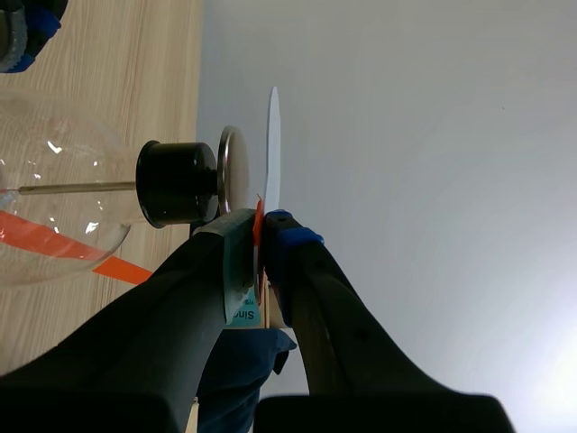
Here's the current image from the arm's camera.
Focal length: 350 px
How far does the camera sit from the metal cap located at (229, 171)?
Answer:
141 mm
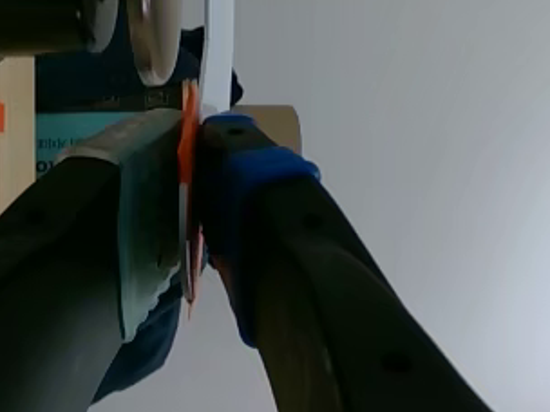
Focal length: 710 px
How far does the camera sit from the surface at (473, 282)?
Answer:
1499 mm
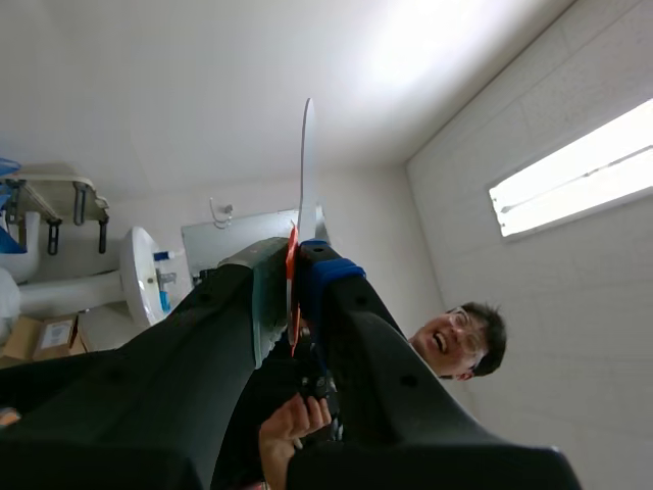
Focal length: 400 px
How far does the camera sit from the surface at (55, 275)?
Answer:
2149 mm
